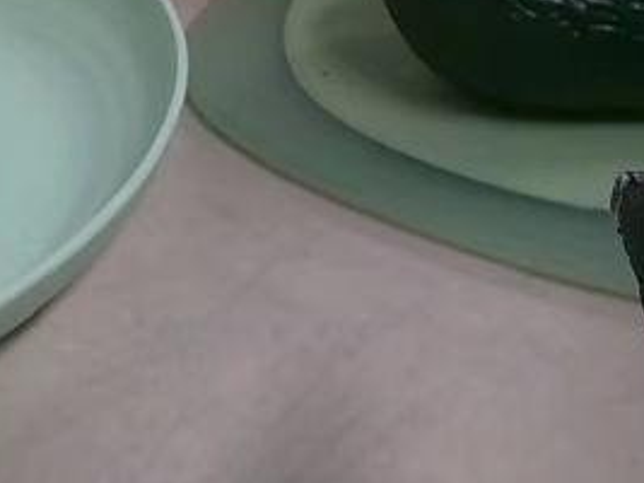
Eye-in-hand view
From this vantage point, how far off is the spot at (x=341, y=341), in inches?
7.2
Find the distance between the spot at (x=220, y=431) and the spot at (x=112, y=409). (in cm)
2.0
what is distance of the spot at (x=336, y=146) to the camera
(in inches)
8.6
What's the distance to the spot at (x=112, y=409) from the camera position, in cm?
16.9
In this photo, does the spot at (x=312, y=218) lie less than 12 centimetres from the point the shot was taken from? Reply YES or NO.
NO
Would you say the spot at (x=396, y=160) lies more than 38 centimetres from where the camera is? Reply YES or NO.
NO
